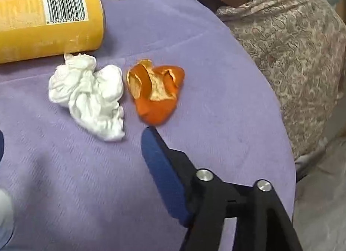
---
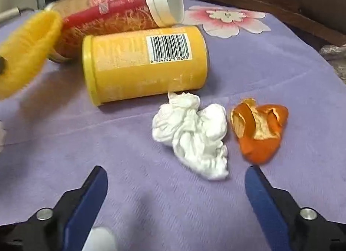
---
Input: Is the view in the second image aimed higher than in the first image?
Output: Yes.
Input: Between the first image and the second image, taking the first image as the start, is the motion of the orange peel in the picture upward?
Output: No.
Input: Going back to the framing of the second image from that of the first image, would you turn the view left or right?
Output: Left.
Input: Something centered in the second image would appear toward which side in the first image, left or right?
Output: Left.
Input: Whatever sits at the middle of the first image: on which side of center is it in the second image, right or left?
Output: Right.
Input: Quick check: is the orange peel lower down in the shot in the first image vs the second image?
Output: No.
